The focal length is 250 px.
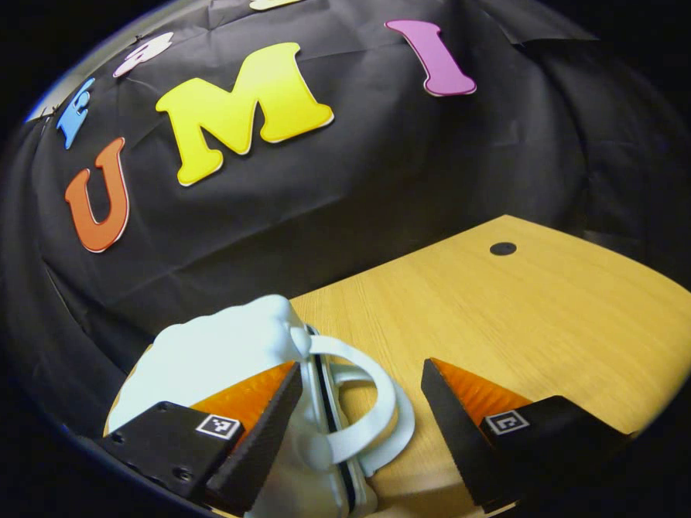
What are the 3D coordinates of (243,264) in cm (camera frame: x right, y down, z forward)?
(-21.2, 1.3, 47.8)

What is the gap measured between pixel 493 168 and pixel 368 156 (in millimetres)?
301

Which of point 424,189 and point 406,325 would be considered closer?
point 406,325

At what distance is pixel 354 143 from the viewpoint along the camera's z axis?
410 mm

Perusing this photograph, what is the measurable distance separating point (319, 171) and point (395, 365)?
0.381 meters

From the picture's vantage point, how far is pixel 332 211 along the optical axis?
0.457 m

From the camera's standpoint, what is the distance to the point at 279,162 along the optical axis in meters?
0.410

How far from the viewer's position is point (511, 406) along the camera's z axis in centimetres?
7.3

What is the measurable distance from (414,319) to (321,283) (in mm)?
242

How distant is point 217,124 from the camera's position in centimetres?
36.4

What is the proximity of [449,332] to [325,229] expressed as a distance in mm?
307

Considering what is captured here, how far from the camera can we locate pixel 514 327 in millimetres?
242

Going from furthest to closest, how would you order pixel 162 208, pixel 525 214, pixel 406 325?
pixel 525 214 → pixel 162 208 → pixel 406 325

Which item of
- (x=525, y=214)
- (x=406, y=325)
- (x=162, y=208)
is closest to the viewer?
(x=406, y=325)

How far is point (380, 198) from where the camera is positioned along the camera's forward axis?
1.504 feet

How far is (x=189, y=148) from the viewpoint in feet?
1.224

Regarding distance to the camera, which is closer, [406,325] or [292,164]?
[406,325]

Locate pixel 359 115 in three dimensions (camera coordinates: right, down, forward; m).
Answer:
(0.020, -0.308, 0.390)

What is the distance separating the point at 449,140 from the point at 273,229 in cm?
41.3

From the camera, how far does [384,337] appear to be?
0.325 meters

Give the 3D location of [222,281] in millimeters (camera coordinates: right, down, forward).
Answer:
(-269, 55, 486)

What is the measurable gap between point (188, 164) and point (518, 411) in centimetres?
58.2

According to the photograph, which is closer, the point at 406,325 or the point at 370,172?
the point at 406,325
